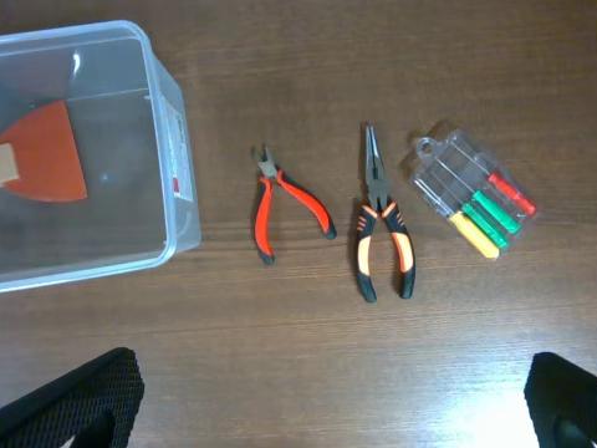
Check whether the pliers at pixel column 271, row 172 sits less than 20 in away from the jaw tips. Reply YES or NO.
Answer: YES
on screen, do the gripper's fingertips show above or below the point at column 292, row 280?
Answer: below
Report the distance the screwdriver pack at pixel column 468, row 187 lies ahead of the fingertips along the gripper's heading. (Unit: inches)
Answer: 11.9
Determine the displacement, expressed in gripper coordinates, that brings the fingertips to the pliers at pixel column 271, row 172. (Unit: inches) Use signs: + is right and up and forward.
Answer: (-2.4, -1.8, 11.9)
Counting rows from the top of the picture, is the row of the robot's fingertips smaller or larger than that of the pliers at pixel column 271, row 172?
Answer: larger
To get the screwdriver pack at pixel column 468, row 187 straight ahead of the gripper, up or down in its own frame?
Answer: down
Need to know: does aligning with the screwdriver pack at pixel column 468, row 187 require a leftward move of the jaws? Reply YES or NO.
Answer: NO
